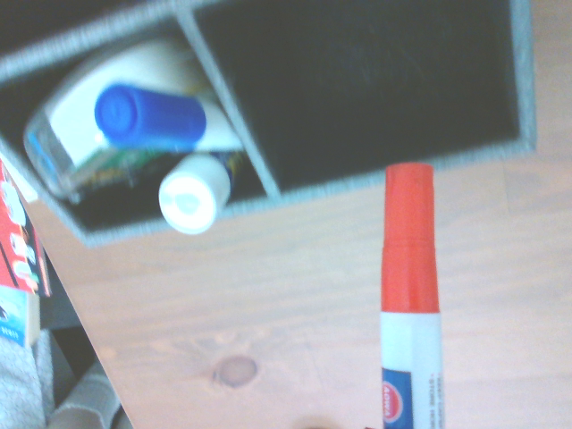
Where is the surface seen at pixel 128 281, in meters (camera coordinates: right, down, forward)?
(-0.092, 0.038, 0.316)

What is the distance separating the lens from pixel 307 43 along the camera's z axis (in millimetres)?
241

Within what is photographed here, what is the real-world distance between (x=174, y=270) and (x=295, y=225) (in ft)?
0.255

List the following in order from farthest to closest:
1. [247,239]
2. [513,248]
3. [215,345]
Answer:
[215,345] > [247,239] > [513,248]

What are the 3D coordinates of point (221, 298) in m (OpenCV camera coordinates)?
(-0.037, 0.047, 0.307)

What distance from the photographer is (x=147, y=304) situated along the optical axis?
0.321 meters

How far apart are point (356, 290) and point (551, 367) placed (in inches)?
4.14

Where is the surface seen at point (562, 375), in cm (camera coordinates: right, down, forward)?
(14.1, 8.1, 27.8)

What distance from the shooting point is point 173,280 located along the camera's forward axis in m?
0.309

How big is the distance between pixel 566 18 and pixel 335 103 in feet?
0.321

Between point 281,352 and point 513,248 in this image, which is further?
point 281,352

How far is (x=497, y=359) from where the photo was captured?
0.927 feet

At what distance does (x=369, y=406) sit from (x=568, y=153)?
174 mm

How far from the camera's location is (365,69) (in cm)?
24.0

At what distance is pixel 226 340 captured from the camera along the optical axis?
1.046 ft

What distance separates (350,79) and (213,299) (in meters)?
0.146

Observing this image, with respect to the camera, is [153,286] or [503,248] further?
[153,286]

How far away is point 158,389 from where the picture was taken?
0.347 m

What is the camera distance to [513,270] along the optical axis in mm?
262

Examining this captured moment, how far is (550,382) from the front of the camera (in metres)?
0.281

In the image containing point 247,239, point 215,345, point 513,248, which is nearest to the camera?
point 513,248

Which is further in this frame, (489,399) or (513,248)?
(489,399)

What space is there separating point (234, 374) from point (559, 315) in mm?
181
